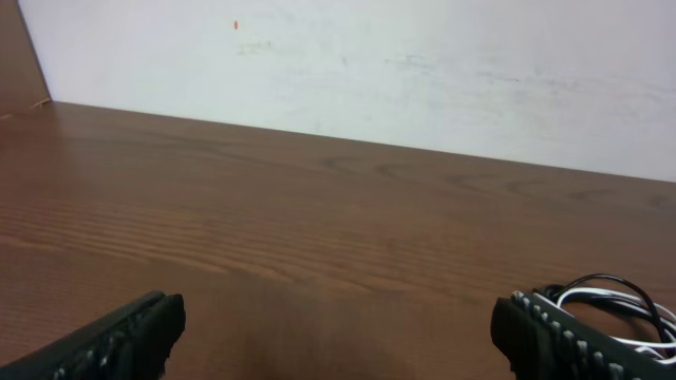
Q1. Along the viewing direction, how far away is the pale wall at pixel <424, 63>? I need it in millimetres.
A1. That's 531 mm.

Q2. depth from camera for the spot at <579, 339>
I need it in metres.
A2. 0.069 m from the camera.

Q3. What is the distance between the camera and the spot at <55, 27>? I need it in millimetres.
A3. 539 mm from the camera.

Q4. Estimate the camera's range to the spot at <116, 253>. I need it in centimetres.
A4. The camera is 31.9 cm from the spot at <116, 253>.

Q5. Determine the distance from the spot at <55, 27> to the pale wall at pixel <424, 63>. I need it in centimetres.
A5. It comes to 58.5 cm.

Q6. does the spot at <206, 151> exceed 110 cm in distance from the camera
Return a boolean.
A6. false

